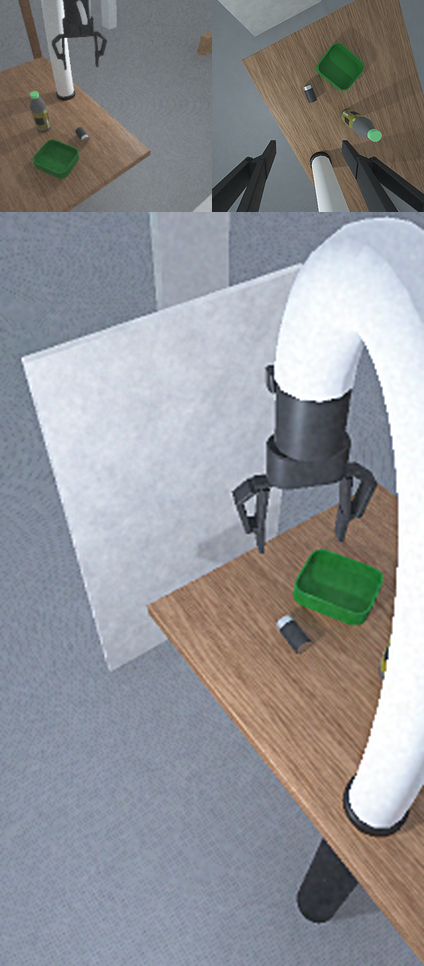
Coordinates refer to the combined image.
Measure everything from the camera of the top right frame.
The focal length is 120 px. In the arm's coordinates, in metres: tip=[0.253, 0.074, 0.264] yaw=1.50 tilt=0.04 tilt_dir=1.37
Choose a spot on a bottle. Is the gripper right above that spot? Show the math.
Bottle: pixel (360, 125)
Where the gripper would land: (301, 104)
Error right in the picture ≈ 0.164 m
Error up in the picture ≈ -0.033 m
Picture right, in the arm's axes = (cos(yaw), sin(yaw)) = (cos(1.50), sin(1.50)) = (0.071, 0.997)
Picture up, in the arm's axes = (-sin(yaw), cos(yaw)) = (-0.997, 0.071)
Move = error right · picture right + error up · picture up = 0.164 · (0.071, 0.997) + (-0.033) · (-0.997, 0.071) = (0.045, 0.161) m
Goal = tip + move = (0.253, 0.074) + (0.045, 0.161) = (0.298, 0.235) m
Length of the move = √(0.045² + 0.161²) = 0.167 m
Lined up (within 0.02 m)? 0.167 ≥ 0.02, so no
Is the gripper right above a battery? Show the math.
Battery: pixel (309, 93)
Where the gripper would land: (301, 104)
Error right in the picture ≈ 0.028 m
Error up in the picture ≈ 0.044 m
Picture right, in the arm's axes = (cos(yaw), sin(yaw)) = (cos(1.50), sin(1.50)) = (0.071, 0.997)
Picture up, in the arm's axes = (-sin(yaw), cos(yaw)) = (-0.997, 0.071)
Move = error right · picture right + error up · picture up = 0.028 · (0.071, 0.997) + 0.044 · (-0.997, 0.071) = (-0.042, 0.031) m
Goal = tip + move = (0.253, 0.074) + (-0.042, 0.031) = (0.211, 0.105) m
Length of the move = √((-0.042)² + 0.031²) = 0.052 m
Lined up (within 0.02 m)? 0.052 ≥ 0.02, so no
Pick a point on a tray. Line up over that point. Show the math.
Tray: pixel (340, 67)
Where the gripper would land: (301, 104)
Error right in the picture ≈ 0.141 m
Error up in the picture ≈ 0.136 m
Picture right, in the arm's axes = (cos(yaw), sin(yaw)) = (cos(1.50), sin(1.50)) = (0.071, 0.997)
Picture up, in the arm's axes = (-sin(yaw), cos(yaw)) = (-0.997, 0.071)
Move = error right · picture right + error up · picture up = 0.141 · (0.071, 0.997) + 0.136 · (-0.997, 0.071) = (-0.126, 0.150) m
Goal = tip + move = (0.253, 0.074) + (-0.126, 0.150) = (0.127, 0.224) m
Length of the move = √((-0.126)² + 0.150²) = 0.196 m
Lined up before the move (within 0.02 m)? 0.196 ≥ 0.02, so no
